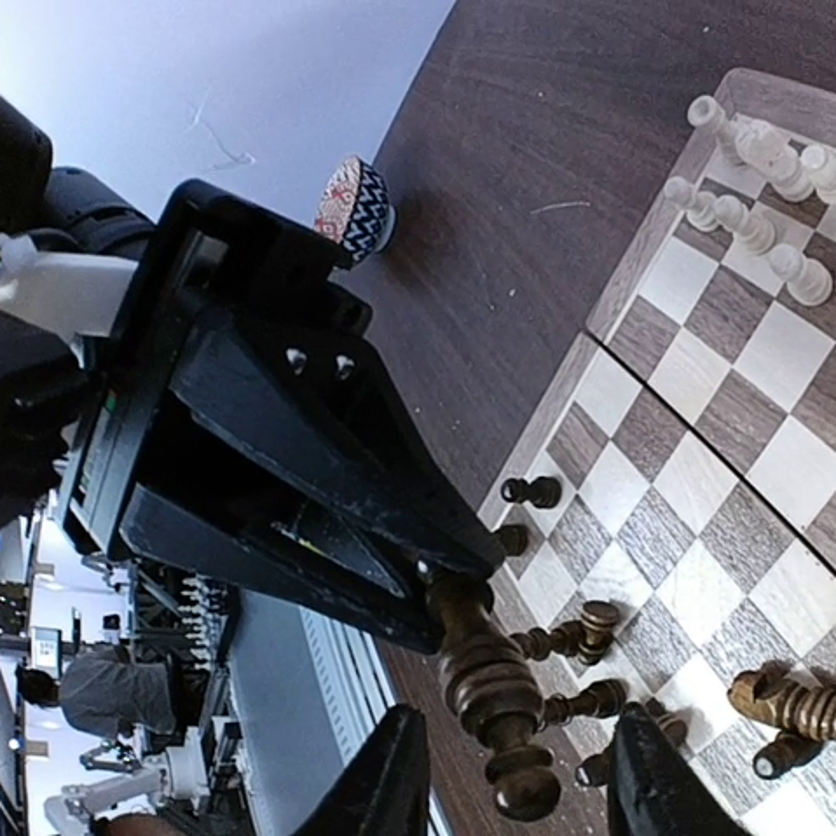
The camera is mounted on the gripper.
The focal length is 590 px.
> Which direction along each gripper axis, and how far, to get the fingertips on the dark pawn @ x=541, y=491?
right: 1.4 cm, down: 5.5 cm, forward: 17.1 cm
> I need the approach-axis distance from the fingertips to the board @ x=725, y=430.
approx. 12.6 cm
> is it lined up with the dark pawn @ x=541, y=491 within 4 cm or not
no
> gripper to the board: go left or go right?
right
